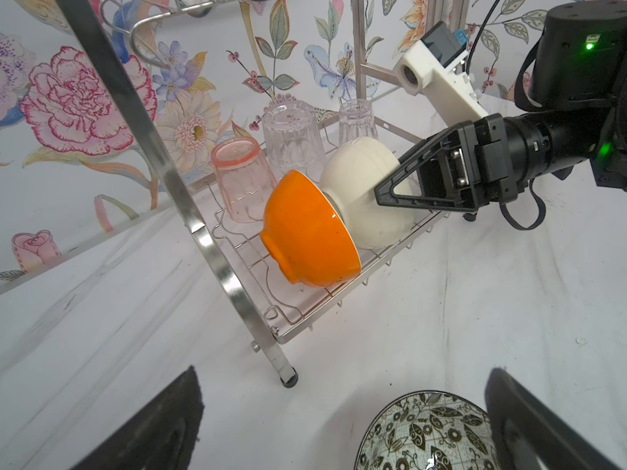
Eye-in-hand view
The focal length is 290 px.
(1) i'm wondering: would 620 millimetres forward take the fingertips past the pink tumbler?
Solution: Yes
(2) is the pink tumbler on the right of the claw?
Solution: No
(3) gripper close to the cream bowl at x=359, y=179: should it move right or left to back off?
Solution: Left
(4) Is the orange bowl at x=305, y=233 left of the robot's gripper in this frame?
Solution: Yes
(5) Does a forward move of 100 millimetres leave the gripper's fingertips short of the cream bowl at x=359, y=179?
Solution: Yes
